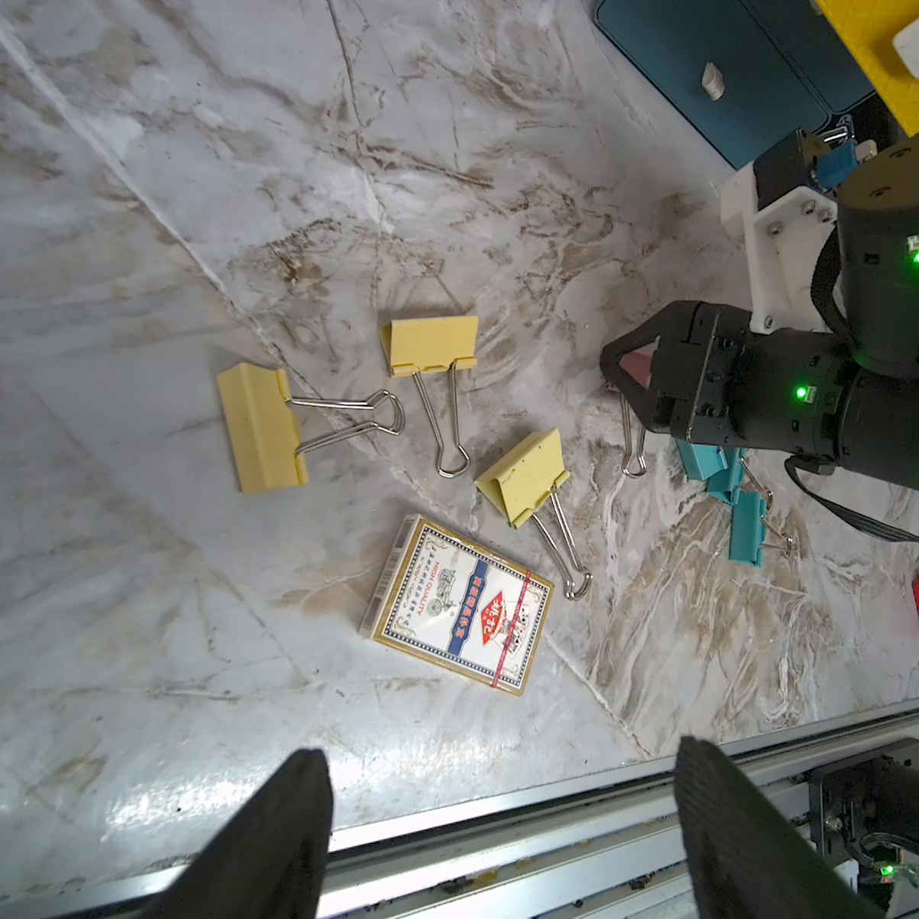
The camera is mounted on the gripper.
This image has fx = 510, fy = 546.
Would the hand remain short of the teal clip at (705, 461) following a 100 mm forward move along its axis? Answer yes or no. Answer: Yes
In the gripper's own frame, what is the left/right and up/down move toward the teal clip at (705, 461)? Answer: You'd move 142 mm to the right and 66 mm down.
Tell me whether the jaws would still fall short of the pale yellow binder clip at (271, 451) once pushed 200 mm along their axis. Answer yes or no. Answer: No
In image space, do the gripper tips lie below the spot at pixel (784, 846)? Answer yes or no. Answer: No.
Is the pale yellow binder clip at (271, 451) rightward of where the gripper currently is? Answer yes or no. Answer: No
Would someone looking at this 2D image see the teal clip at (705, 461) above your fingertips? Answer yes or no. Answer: Yes.
